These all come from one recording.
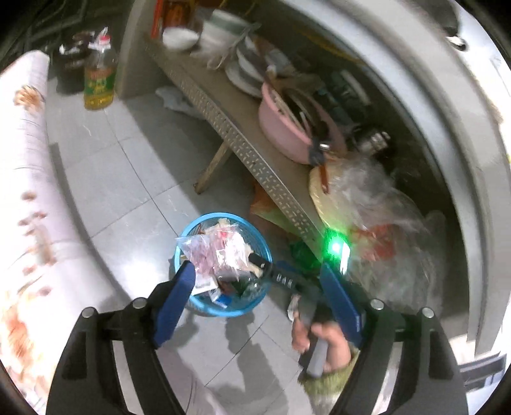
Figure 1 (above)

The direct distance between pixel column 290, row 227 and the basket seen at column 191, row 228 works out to 382 mm.
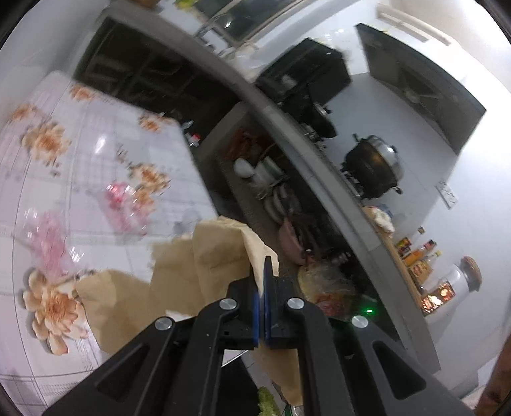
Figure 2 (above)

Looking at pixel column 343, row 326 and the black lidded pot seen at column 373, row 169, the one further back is the black lidded pot seen at column 373, row 169.
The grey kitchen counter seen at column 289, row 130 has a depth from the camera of 829 mm.
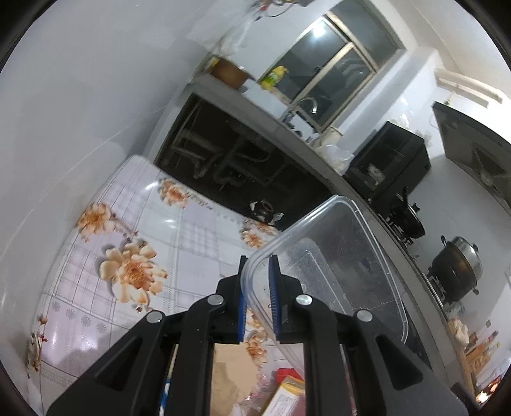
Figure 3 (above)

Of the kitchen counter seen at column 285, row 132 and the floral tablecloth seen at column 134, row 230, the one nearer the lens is the floral tablecloth.
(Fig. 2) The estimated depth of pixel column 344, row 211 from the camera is 662 mm.
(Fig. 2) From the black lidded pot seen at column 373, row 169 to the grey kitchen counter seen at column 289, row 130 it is 403 mm.
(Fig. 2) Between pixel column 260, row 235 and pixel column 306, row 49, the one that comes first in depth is pixel column 260, row 235.
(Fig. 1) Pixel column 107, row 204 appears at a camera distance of 511 mm.
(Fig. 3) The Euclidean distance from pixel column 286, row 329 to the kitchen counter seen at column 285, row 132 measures 968 mm.
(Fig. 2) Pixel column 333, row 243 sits 1100 mm from the camera.
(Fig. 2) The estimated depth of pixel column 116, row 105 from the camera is 483 mm.
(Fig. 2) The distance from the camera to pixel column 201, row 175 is 1312 mm.
